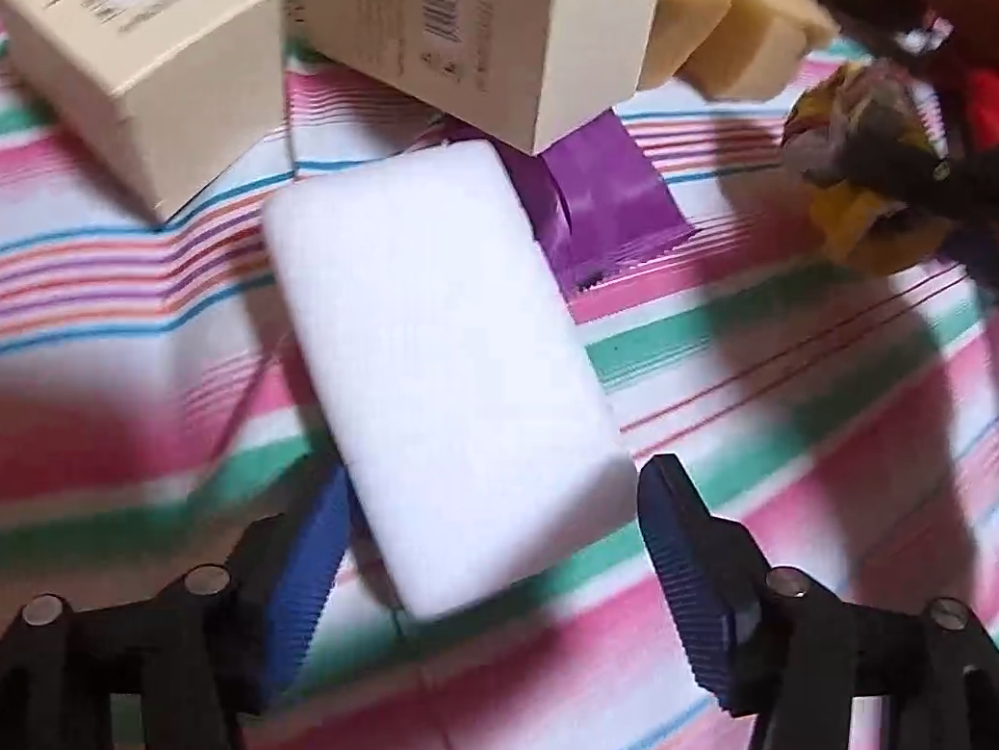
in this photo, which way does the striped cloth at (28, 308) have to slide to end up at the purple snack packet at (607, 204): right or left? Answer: Right
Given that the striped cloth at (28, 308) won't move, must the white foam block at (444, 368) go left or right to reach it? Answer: Left
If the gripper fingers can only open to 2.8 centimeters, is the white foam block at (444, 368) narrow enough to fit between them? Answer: No
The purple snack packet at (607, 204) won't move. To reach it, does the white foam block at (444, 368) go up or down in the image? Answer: Up
